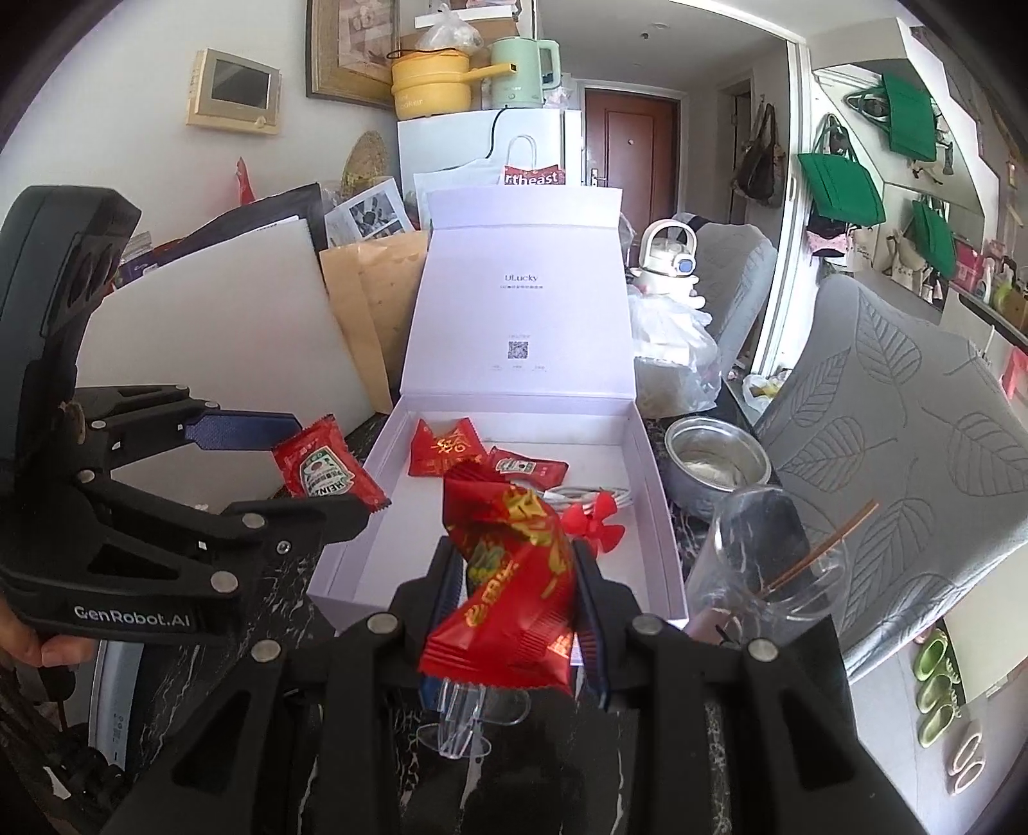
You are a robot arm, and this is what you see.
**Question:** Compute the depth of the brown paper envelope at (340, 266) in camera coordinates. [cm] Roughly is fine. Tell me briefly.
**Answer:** Roughly 34cm from the viewpoint.

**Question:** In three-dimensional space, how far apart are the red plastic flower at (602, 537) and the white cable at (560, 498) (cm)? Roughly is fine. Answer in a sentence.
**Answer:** It's about 4cm.

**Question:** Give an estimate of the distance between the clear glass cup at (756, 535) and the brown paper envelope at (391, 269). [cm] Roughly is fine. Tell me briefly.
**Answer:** About 42cm apart.

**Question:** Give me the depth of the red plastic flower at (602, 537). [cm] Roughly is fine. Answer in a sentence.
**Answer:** The depth is 28cm.

